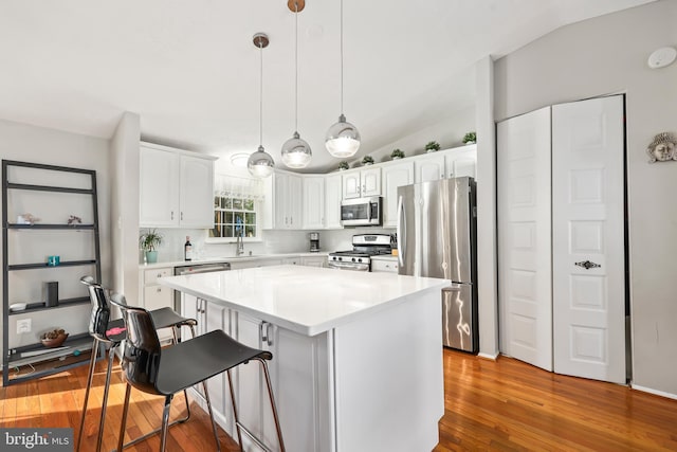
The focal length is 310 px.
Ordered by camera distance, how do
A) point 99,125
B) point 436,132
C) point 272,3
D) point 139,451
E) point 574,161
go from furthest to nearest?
1. point 436,132
2. point 99,125
3. point 574,161
4. point 272,3
5. point 139,451

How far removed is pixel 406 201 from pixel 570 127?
5.52 ft

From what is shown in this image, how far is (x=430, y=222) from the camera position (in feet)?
11.5

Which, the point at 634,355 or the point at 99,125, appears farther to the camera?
the point at 99,125

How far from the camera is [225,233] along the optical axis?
4.66 meters

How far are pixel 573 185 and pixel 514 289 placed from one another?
1066 mm

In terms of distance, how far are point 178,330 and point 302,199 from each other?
267 cm

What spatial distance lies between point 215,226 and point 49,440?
2933 mm

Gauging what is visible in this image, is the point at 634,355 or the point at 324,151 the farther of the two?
the point at 324,151

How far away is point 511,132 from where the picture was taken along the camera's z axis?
3025 mm

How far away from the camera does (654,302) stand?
7.68 feet

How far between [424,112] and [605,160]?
7.11 feet

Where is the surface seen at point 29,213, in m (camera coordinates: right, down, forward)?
(-3.04, -0.12, 3.06)

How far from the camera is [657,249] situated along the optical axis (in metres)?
2.32

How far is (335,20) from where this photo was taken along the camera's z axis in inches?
96.7

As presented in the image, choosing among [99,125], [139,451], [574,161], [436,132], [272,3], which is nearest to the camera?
[139,451]

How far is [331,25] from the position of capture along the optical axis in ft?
8.21

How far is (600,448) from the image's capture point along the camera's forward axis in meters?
1.78

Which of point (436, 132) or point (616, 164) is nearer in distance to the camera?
point (616, 164)

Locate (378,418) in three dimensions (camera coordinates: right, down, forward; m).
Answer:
(0.18, 0.89, 1.43)

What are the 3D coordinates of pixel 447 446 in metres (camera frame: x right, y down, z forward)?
(0.63, 1.27, 1.80)

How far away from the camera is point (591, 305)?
8.56 feet

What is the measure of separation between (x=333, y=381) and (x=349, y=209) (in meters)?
3.76
